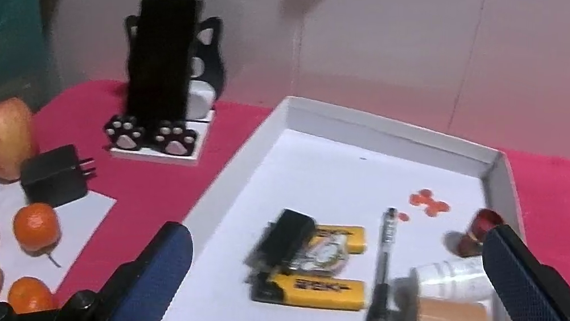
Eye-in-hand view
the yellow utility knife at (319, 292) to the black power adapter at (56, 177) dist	24.8 cm.
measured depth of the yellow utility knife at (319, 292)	22.5 cm.
